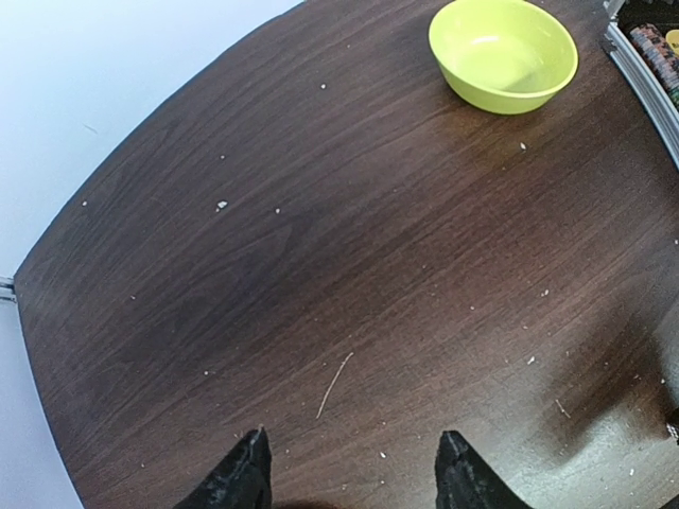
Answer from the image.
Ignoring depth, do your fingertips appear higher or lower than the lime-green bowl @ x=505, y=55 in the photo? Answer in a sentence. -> The fingertips are lower in the photo.
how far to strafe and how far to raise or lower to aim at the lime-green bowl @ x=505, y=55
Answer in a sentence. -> The in-plane displacement between the gripper axis and the lime-green bowl amounts to 0.131 metres to the right and 0.148 metres up.
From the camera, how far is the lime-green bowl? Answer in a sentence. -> From where the picture was taken, the lime-green bowl is about 0.250 metres away.
